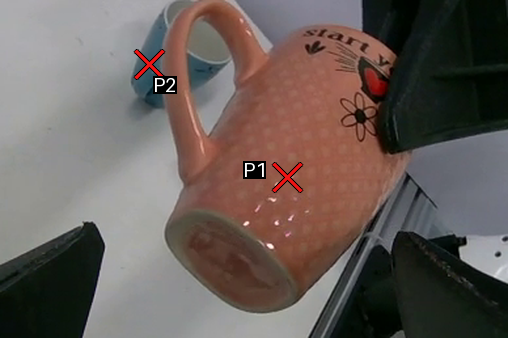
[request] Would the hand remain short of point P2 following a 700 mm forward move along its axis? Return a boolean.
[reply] False
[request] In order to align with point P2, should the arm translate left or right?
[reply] Pretty sure it's left.
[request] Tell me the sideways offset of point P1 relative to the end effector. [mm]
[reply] My estimate is 12 mm to the right.
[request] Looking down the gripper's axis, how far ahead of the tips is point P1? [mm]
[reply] I'd say 13 mm.
